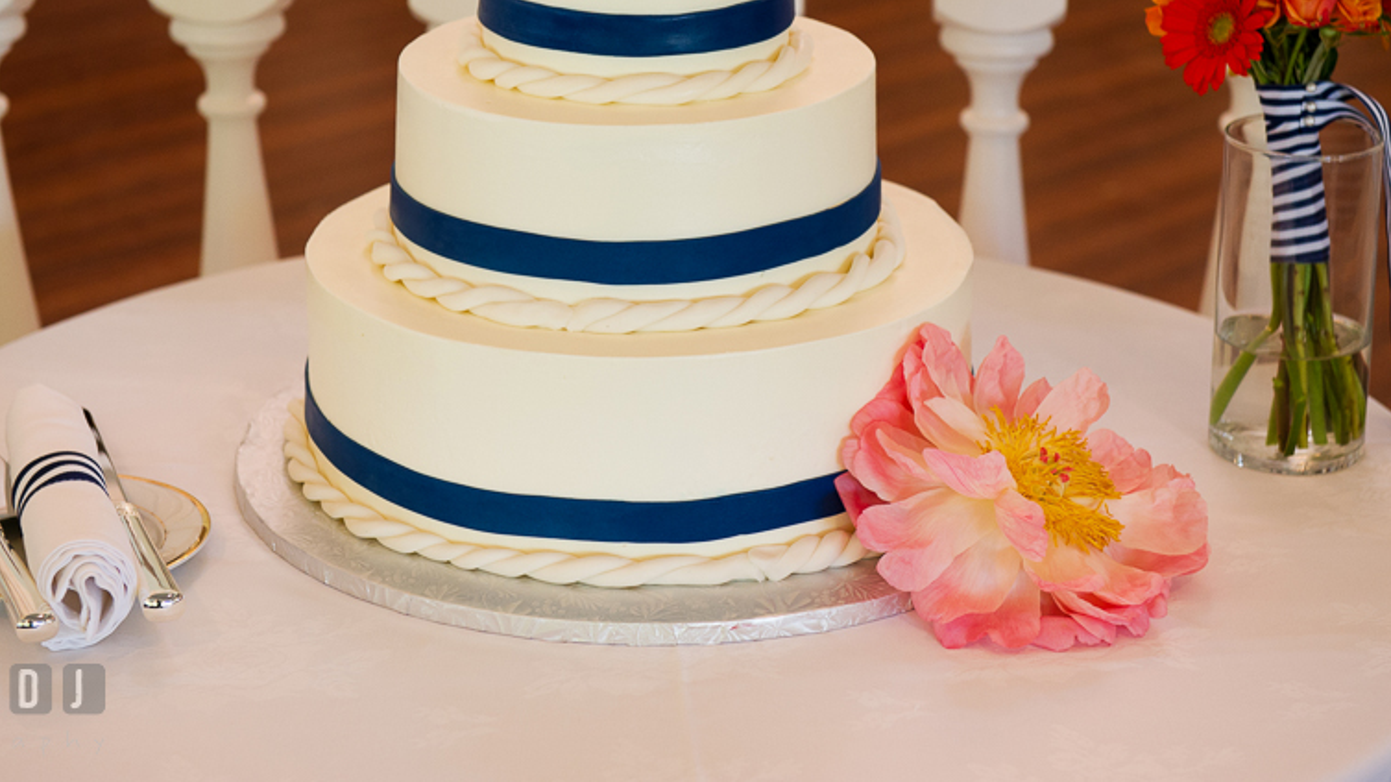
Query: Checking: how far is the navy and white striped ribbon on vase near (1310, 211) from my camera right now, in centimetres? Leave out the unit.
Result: 142
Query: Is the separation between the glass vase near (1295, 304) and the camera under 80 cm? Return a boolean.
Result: false
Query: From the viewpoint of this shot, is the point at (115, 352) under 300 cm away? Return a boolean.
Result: true
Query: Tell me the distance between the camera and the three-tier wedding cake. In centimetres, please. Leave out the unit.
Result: 133
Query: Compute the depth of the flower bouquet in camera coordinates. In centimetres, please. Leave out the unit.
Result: 140
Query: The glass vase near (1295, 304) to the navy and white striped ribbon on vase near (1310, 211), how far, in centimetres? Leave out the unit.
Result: 5
